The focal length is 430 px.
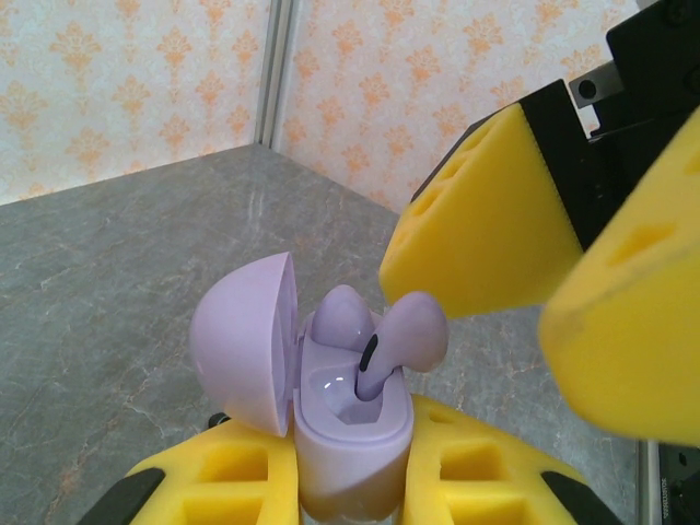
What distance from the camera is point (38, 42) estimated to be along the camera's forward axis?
474 millimetres

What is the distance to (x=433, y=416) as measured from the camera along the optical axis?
7.8 centimetres

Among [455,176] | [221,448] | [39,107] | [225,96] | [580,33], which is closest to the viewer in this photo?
[221,448]

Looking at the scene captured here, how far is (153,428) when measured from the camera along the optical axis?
324 millimetres

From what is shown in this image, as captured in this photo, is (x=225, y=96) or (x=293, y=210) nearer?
(x=293, y=210)

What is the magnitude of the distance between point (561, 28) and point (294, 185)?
43.2 centimetres

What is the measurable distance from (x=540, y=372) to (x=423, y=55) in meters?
0.482

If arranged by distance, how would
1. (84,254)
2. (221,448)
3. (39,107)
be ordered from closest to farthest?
(221,448) < (84,254) < (39,107)

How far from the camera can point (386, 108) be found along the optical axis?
717mm

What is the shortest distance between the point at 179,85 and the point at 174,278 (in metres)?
0.351

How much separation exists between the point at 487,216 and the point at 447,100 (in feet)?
2.001

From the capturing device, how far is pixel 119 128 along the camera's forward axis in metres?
0.601

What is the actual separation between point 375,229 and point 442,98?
0.227 meters

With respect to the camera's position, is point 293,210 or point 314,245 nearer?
point 314,245

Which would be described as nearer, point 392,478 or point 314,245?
point 392,478

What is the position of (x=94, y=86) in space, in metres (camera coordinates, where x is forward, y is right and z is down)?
(0.546, -0.320, -0.226)

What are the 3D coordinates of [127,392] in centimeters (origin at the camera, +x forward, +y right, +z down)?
(34.3, -17.4, 10.3)

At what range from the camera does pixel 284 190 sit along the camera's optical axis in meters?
0.685

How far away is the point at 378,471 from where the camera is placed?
0.214 ft

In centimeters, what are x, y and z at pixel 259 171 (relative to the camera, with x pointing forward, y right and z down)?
(72.3, -14.3, -15.5)

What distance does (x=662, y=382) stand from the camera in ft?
0.140

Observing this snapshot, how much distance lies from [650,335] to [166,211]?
1.921 feet

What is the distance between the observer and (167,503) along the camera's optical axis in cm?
5.4
